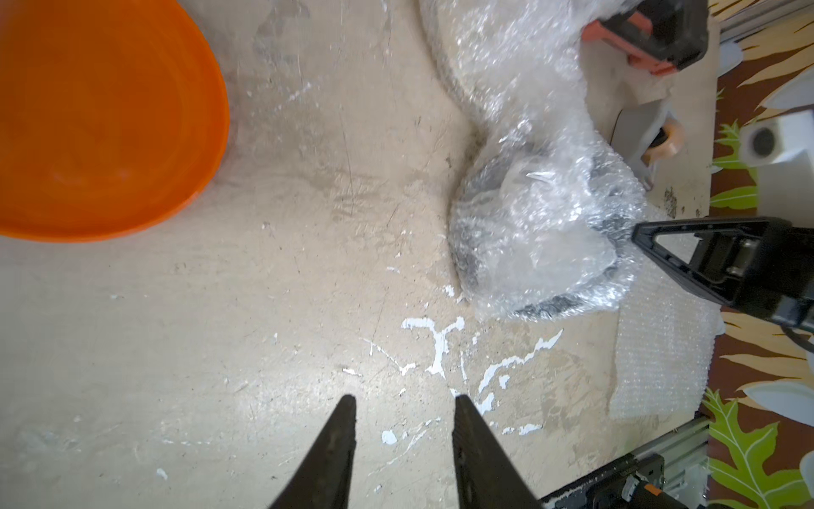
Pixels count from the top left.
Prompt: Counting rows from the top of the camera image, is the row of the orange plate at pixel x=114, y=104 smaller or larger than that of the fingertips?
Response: The row number is smaller for the orange plate at pixel x=114, y=104.

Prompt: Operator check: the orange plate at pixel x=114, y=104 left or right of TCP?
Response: Left, judging by the image.

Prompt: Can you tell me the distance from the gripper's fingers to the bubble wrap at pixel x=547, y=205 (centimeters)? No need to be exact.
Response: 20 cm away.

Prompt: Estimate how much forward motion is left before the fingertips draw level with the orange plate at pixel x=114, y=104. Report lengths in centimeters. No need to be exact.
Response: That'd be 12 cm.

